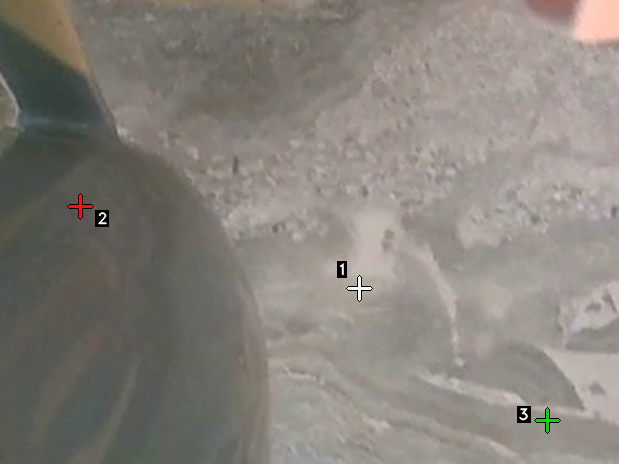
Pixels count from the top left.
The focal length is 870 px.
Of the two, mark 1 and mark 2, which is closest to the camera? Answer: Mark 2
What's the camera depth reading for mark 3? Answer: About 21.5 cm
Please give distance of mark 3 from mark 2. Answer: About 15.6 cm
